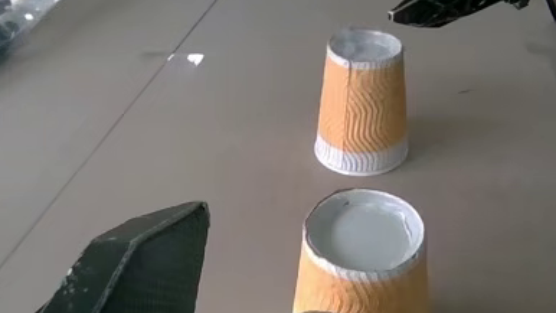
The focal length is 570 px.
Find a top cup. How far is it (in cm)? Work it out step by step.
Location: (362, 140)
Endpoints: (360, 29), (360, 175)
Span in the image = 175 − 29 = 146 px
Physical span ≈ 10.1 cm
Distance from the camera = focal length × physical span ÷ span in the image = 570 × 10.1 ÷ 146 = 39.4 cm
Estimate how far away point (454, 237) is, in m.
0.358
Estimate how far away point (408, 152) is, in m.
0.430
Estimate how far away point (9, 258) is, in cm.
33.4
